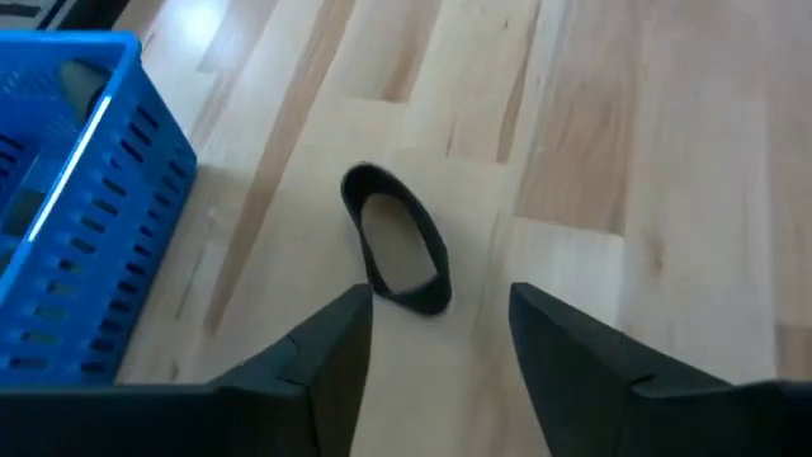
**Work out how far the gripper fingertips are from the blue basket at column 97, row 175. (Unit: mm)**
113 millimetres

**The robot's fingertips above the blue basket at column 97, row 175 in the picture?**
no

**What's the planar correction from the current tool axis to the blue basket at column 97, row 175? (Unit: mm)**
106 millimetres left, 29 millimetres up

